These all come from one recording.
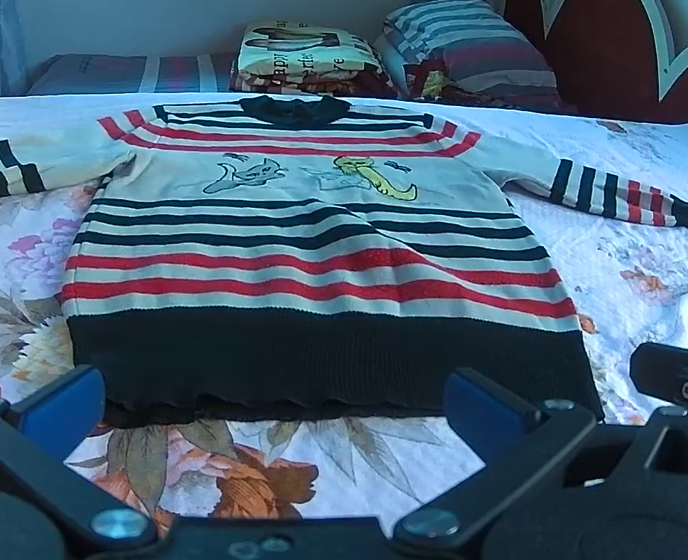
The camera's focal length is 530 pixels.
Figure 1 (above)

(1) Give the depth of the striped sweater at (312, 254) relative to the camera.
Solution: 0.443 m
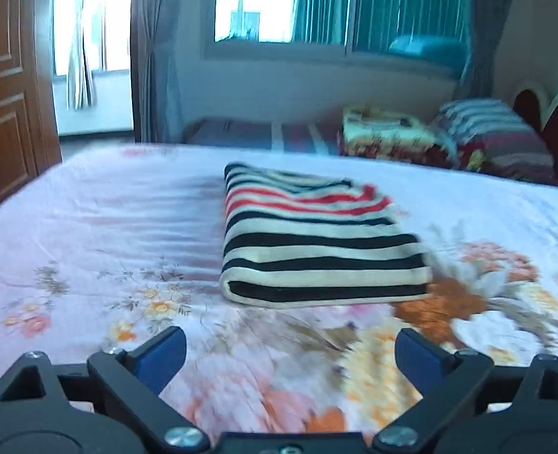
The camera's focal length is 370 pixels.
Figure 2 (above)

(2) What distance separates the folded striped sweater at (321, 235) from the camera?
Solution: 0.336 m
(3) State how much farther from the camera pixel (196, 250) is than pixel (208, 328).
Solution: 0.095 m
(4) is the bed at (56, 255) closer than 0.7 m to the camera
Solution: Yes
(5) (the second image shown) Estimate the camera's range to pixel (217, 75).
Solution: 1.893 m
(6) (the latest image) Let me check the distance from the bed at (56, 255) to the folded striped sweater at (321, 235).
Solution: 0.270 m
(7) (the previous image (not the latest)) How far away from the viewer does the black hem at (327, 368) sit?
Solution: 0.338 m
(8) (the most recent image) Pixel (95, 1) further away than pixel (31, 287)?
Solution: Yes
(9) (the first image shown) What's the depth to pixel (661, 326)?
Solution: 0.423 m
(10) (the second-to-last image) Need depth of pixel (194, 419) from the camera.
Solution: 0.291 m
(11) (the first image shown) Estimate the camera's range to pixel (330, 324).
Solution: 0.372 m
